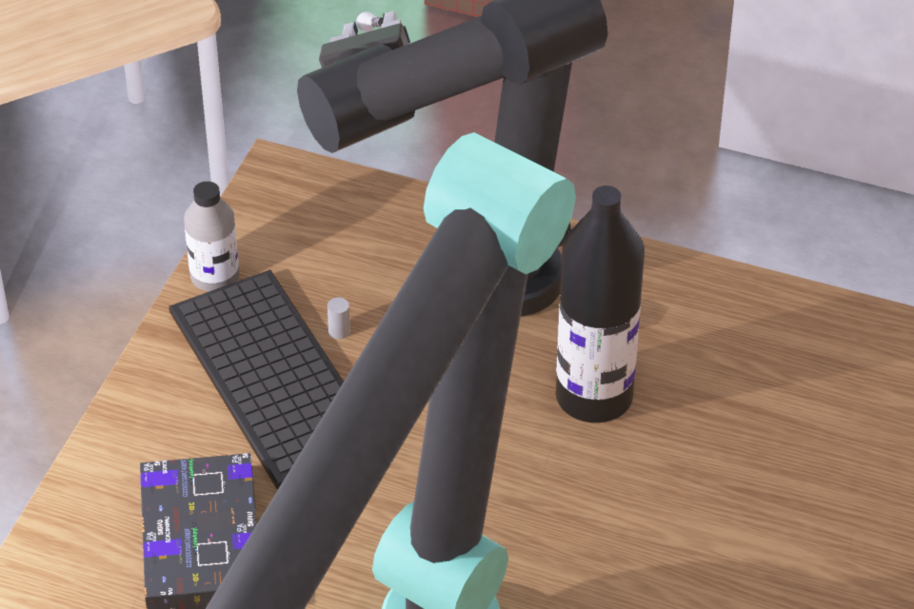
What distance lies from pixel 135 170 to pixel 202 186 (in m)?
1.252

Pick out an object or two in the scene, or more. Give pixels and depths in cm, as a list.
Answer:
- cylinder [338, 318]: 282.1 cm
- keyboard [261, 365]: 279.4 cm

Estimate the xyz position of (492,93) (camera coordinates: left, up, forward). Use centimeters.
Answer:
(-6.1, 35.8, 418.1)

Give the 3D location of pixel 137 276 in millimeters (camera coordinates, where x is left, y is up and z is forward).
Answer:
(503, 44, 3882)

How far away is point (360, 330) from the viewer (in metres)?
2.855

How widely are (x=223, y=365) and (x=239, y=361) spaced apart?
2.0 centimetres

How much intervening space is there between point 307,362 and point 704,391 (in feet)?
1.478

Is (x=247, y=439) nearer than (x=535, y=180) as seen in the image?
No

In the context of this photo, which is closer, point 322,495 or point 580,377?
point 322,495

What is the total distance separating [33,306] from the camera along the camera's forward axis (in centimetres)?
383.6

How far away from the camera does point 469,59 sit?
8.500ft

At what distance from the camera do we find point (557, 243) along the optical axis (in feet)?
7.316

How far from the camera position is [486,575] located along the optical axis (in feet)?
8.040

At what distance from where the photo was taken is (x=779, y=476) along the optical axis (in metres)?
2.705

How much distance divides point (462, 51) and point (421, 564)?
54.9 centimetres

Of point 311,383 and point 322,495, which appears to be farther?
point 311,383

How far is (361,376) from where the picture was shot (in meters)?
2.123

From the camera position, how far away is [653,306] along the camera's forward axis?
288.2cm
